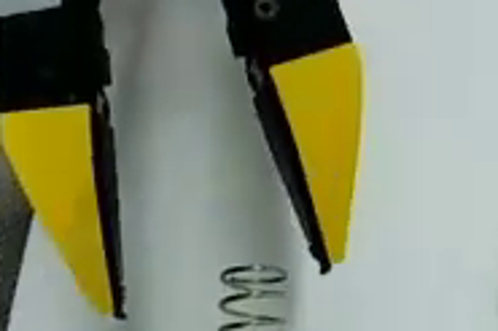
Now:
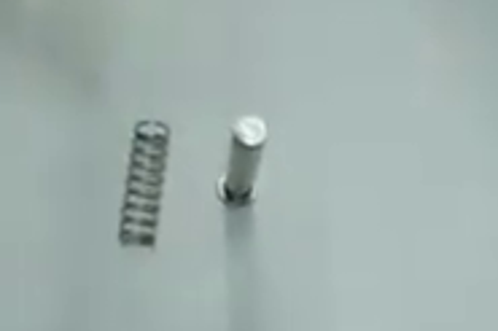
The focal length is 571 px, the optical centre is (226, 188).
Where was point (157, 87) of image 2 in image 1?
out of view
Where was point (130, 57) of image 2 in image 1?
[494, 98]
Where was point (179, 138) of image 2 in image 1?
out of view
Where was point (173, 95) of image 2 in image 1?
out of view
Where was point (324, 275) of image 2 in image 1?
out of view
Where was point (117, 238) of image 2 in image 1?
out of view
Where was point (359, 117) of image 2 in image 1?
out of view
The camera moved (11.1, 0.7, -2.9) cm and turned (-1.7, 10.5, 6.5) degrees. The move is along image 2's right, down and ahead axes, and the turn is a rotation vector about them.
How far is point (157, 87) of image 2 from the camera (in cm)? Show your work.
Same point in image 1: out of view, so can't triangulate
Estimated depth ≈ 25.8 cm
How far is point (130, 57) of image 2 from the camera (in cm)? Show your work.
Same point in image 1: (494, 98)
Lens distortion: too large to triangulate
Estimated depth ≈ 26.4 cm
